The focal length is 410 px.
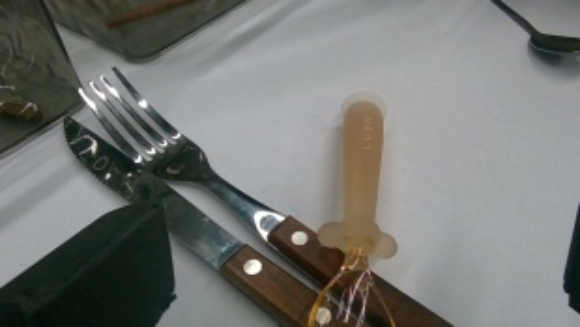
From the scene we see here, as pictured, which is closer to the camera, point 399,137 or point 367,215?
point 367,215

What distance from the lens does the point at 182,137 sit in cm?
18.5

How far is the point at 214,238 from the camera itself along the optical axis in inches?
5.77

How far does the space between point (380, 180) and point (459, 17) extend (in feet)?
0.530

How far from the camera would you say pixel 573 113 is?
0.206m

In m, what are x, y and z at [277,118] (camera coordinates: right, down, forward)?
(-0.005, -0.021, 0.199)

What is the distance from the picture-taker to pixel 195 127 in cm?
19.4

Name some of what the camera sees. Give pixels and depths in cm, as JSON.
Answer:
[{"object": "fork", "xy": [180, 157], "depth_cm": 17.7}, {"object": "amber plastic baby spoon", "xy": [360, 240], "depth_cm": 13.2}]

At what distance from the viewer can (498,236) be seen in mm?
154

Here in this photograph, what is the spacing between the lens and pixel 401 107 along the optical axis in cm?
20.6

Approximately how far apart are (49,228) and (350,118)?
0.405ft

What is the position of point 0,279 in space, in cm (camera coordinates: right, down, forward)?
(-9.6, 3.9, 14.3)

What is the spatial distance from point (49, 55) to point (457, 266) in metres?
0.184

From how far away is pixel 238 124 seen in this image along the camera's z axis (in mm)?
196

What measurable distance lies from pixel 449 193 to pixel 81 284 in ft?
0.483

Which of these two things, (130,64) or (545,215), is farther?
(130,64)

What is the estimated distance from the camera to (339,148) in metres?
0.186

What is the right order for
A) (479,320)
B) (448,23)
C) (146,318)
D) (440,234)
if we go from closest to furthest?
(146,318)
(479,320)
(440,234)
(448,23)
